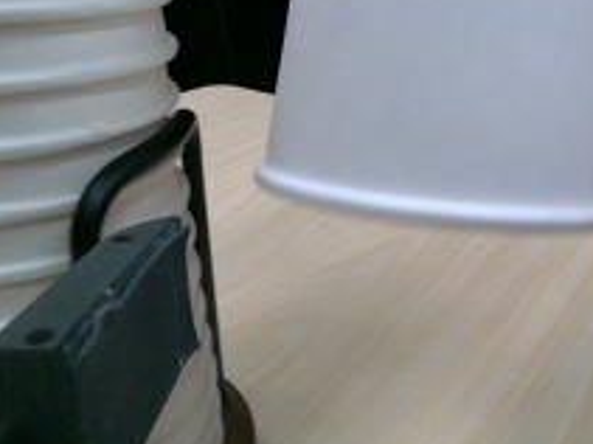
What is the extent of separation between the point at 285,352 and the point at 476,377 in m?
0.086

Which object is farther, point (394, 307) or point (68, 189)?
point (394, 307)

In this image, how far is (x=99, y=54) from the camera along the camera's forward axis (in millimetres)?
135

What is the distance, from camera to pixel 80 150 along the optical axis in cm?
13.9

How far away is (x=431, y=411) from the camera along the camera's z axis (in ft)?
0.808

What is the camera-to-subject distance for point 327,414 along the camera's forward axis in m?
0.247

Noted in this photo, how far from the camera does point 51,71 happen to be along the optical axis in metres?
0.128

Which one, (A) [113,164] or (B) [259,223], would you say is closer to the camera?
(A) [113,164]

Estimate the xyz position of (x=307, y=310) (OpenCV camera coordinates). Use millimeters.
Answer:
(7, 45, 311)

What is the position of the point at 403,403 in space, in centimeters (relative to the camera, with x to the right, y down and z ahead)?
(4.5, 7.5, 25.1)

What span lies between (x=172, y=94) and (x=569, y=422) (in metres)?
0.197

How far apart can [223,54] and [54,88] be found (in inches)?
40.91

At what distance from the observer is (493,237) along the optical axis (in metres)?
0.376

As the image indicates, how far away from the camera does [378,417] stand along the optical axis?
244 mm

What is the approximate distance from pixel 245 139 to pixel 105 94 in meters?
0.405

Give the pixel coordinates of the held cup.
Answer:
[470,43]

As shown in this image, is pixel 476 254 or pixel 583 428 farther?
pixel 476 254

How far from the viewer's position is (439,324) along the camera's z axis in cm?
29.8
